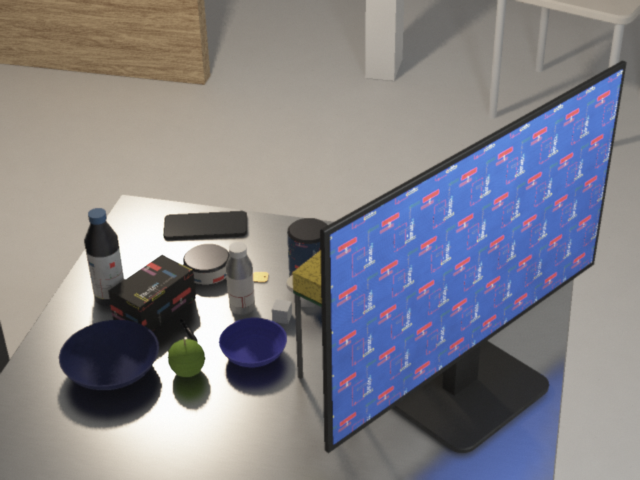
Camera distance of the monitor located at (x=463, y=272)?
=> About 1.59 m.
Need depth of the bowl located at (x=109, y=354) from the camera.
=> About 1.85 m.
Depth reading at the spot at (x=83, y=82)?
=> About 4.00 m.
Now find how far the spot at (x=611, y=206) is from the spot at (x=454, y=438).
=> About 1.82 m.
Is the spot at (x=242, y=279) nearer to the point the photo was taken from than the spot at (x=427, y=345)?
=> No.
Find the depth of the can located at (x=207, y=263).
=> About 1.99 m.
